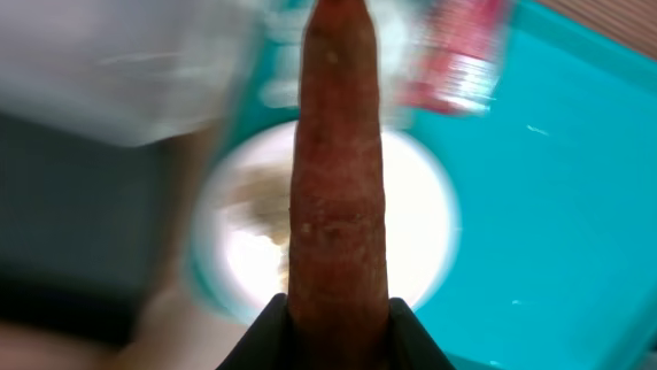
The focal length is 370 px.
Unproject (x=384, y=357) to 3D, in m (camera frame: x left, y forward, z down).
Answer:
(-0.012, 0.081, 0.037)

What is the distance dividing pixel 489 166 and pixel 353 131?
237mm

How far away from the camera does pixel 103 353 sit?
33.9 centimetres

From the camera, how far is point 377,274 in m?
0.083

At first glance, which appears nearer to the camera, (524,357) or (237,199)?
(237,199)

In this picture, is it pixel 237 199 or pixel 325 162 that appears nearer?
pixel 325 162

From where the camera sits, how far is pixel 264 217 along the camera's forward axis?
29.1 cm

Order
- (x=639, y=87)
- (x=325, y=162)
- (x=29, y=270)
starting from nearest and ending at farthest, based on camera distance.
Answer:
(x=325, y=162)
(x=639, y=87)
(x=29, y=270)

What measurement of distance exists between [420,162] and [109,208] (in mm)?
243

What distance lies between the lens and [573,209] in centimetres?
30.4

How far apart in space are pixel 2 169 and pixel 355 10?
31.7cm

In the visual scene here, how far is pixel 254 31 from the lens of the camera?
255 mm

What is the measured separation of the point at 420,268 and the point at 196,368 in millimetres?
227

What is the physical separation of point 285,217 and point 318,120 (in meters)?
0.209

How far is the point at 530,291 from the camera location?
328 mm

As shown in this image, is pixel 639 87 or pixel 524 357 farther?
pixel 524 357

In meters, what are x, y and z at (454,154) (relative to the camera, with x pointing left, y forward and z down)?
(-0.097, 0.286, -0.024)

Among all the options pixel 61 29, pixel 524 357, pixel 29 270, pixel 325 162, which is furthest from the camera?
pixel 524 357

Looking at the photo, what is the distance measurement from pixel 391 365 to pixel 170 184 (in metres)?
0.257

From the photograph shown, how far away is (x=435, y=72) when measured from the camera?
0.834 feet

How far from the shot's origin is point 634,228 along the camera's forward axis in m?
0.311

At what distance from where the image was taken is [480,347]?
0.347 metres

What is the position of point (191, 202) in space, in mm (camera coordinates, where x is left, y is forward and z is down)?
(108, 298, 14)
